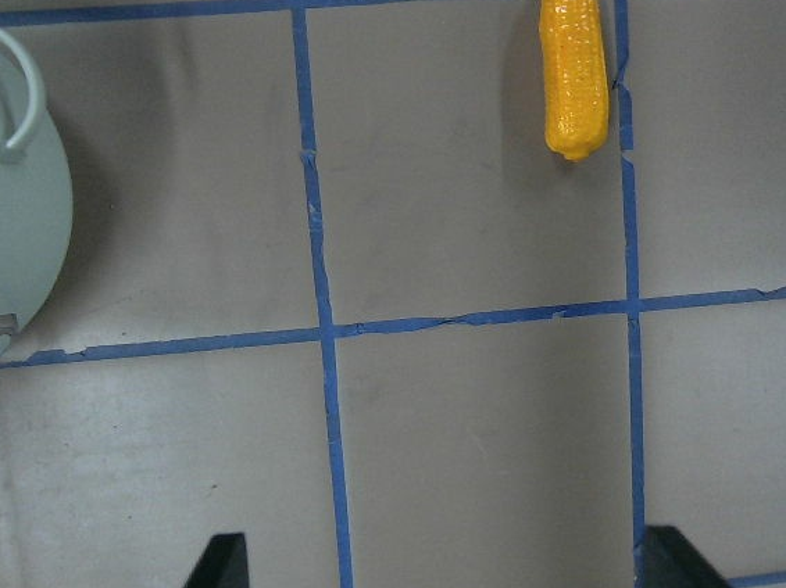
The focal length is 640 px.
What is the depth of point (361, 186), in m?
0.467
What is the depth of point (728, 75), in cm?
47.9
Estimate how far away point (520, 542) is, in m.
0.505
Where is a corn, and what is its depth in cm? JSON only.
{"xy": [575, 82], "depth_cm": 43.3}
